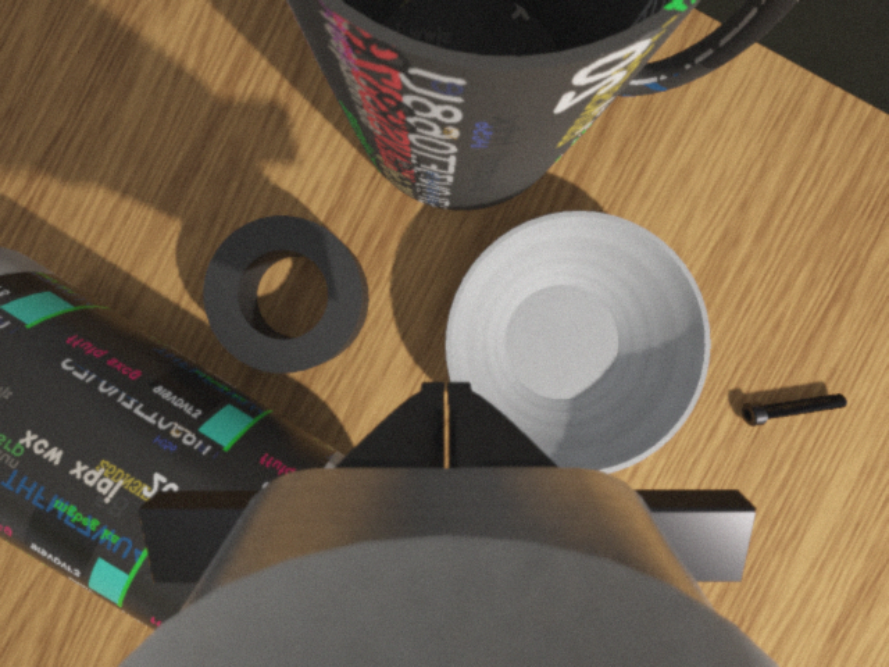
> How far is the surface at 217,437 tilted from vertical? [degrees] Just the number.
35
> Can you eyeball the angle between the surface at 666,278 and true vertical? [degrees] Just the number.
40
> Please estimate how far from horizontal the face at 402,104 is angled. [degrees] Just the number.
89
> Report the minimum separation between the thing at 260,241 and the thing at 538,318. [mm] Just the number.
32
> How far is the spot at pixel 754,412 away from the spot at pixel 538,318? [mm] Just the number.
91
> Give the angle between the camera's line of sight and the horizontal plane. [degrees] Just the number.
88
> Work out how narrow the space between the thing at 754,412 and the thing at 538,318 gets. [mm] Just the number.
36
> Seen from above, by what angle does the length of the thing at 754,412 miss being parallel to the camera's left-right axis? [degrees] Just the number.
9
